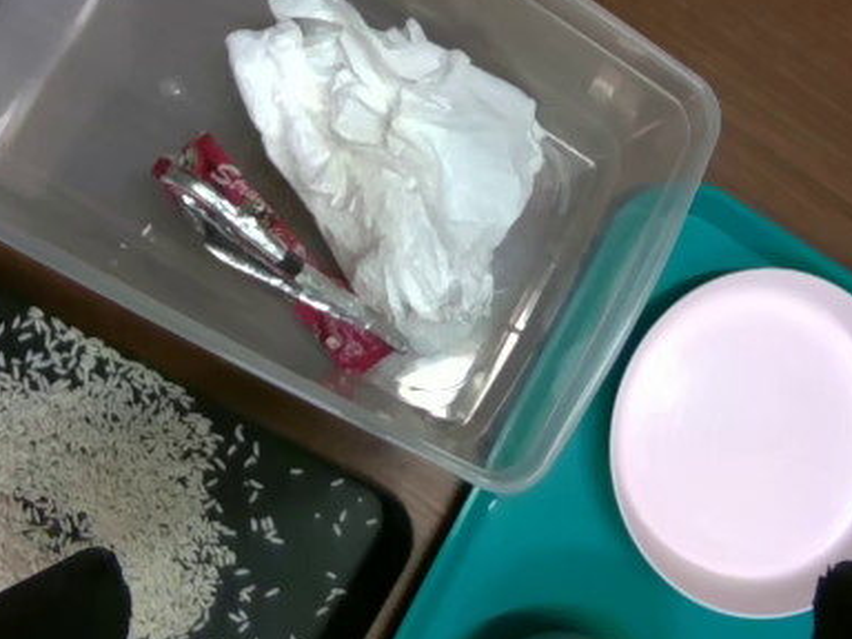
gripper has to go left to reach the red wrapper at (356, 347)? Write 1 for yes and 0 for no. 1
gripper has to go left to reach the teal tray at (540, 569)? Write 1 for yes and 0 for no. 0
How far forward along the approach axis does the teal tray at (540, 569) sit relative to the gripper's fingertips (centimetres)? It's 21.4 centimetres.
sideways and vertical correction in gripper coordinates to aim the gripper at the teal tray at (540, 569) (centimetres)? It's 3.4 centimetres to the right and 20.4 centimetres down.
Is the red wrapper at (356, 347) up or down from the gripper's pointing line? The gripper should go down.
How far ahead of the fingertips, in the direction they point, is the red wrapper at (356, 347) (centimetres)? 23.2 centimetres.
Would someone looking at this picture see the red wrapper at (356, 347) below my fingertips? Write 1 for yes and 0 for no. 0.
